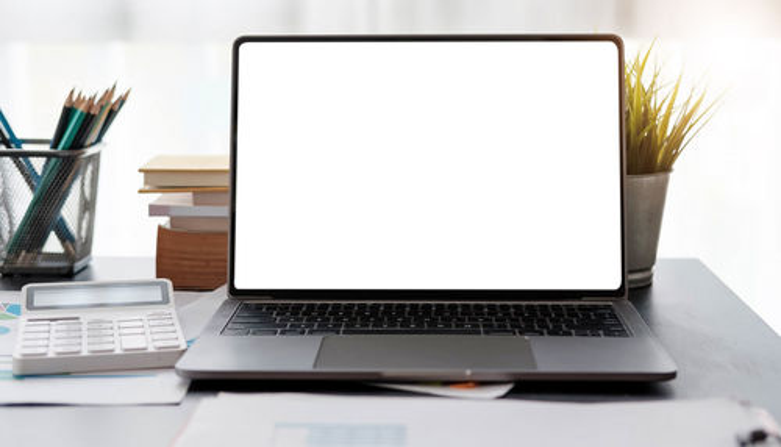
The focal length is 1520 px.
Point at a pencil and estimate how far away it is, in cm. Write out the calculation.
Location: (63, 119)
Endpoints: (53, 147), (74, 89)
Size in pixels = sqrt((74 - 53)**2 + (147 - 89)**2) = 62 px
Real size ~ 5.0 cm
Distance = focal length * real size / size in pixels = 1520 * 5.0 / 62 = 122.6 cm
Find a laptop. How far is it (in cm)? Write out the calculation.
Location: (425, 213)
Endpoints: (233, 218), (622, 208)
Size in pixels = sqrt((622 - 233)**2 + (218 - 208)**2) = 389 px
Real size ~ 29.5 cm
Distance = focal length * real size / size in pixels = 1520 * 29.5 / 389 = 115.3 cm
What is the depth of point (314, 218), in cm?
115.7
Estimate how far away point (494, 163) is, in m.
1.158
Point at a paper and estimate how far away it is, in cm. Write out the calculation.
Location: (453, 389)
Endpoints: (370, 383), (509, 389)
Size in pixels = sqrt((509 - 370)**2 + (389 - 383)**2) = 139 px
Real size ~ 9.0 cm
Distance = focal length * real size / size in pixels = 1520 * 9.0 / 139 = 98.4 cm
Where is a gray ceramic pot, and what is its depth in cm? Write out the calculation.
Location: (644, 224)
Endpoints: (638, 286), (649, 174)
Size in pixels = sqrt((649 - 638)**2 + (286 - 174)**2) = 113 px
Real size ~ 9.1 cm
Distance = focal length * real size / size in pixels = 1520 * 9.1 / 113 = 122.4 cm
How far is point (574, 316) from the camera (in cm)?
110.6
